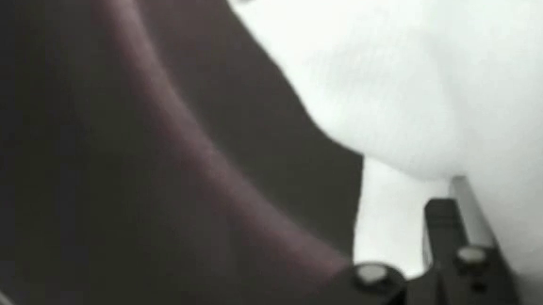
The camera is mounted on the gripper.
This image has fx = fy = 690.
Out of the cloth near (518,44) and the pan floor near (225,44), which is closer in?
The cloth

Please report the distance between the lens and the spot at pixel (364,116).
158 millimetres

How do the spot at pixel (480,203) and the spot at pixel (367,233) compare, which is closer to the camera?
The spot at pixel (480,203)

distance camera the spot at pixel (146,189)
200 millimetres

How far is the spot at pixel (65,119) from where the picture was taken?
189 millimetres

